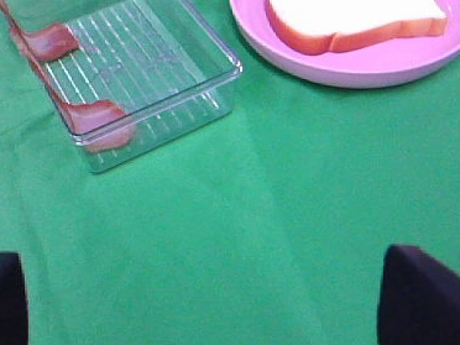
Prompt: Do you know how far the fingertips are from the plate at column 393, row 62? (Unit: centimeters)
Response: 41.3cm away.

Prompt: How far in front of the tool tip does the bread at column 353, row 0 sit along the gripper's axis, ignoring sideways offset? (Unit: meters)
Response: It's 0.413m.

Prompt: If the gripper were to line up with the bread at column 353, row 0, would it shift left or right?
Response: Right, I think.

